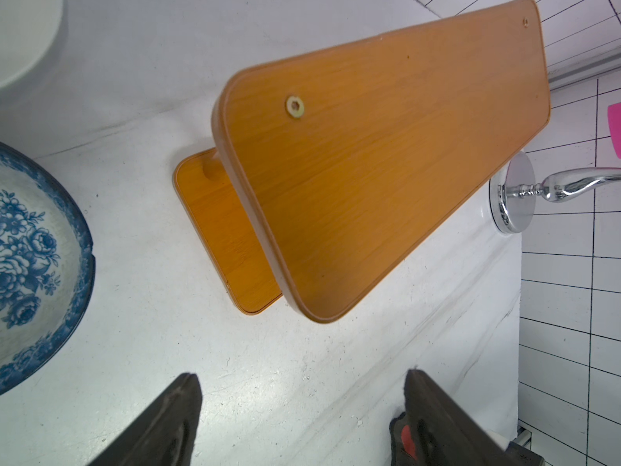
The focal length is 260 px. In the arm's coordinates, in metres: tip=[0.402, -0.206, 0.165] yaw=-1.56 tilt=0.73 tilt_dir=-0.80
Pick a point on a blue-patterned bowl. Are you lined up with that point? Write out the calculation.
Blue-patterned bowl: pixel (2, 259)
Where the gripper would land, going straight down: (198, 299)
Offset right in the image ≈ -0.113 m
Offset up in the image ≈ 0.036 m
Image right, in the arm's axes = (cos(yaw), sin(yaw)) = (cos(-1.56), sin(-1.56)) = (0.011, -1.000)
Image up, in the arm's axes = (-sin(yaw), cos(yaw)) = (1.000, 0.011)
Move = offset right × image right + offset up × image up = -0.113 × (0.011, -1.000) + 0.036 × (1.000, 0.011) = (0.035, 0.113) m
New position = tip + move = (0.402, -0.206) + (0.035, 0.113) = (0.437, -0.093) m
Length of the move = √(0.035² + 0.113²) = 0.118 m
Lined up (within 0.02 m)? 0.118 ≥ 0.02, so no
